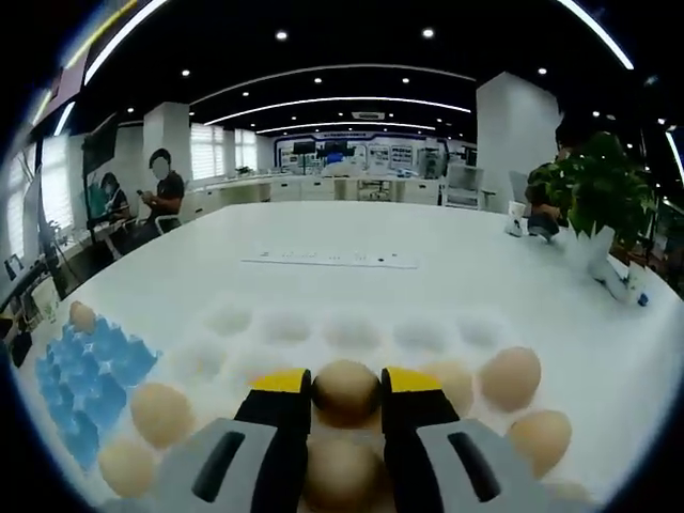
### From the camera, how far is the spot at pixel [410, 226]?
0.6m.

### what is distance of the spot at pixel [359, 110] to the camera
5.1m.

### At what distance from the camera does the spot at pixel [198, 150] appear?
4.2m.

